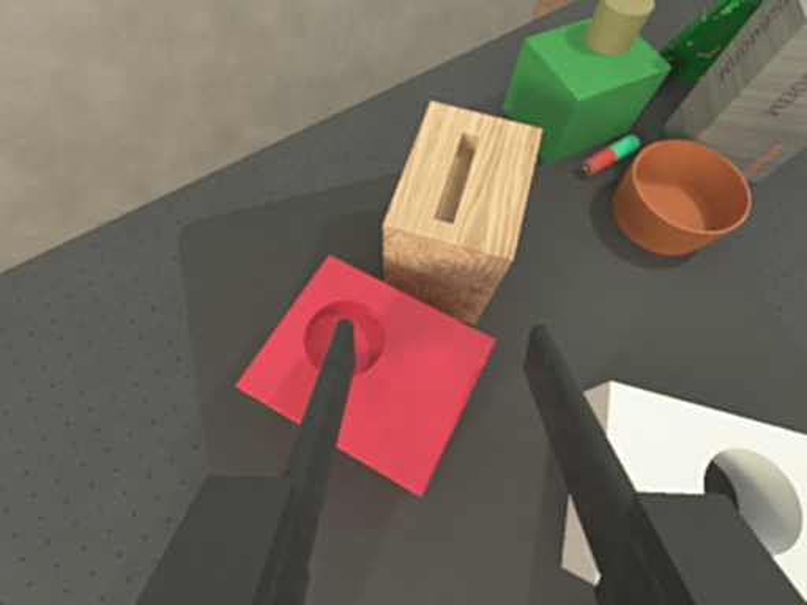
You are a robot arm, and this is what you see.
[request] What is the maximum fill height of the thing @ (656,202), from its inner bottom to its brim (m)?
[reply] Approximately 0.025 meters.
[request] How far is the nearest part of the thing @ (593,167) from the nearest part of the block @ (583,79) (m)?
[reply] Approximately 0.007 meters.
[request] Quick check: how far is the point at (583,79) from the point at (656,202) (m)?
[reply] Approximately 0.090 meters.
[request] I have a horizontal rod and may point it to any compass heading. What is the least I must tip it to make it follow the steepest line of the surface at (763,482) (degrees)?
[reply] Approximately 90 deg.
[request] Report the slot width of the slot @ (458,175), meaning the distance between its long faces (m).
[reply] Approximately 0.008 meters.
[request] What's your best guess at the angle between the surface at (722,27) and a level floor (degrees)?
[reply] Approximately 62 deg.
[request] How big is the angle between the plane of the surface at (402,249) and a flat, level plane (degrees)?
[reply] Approximately 90 deg.
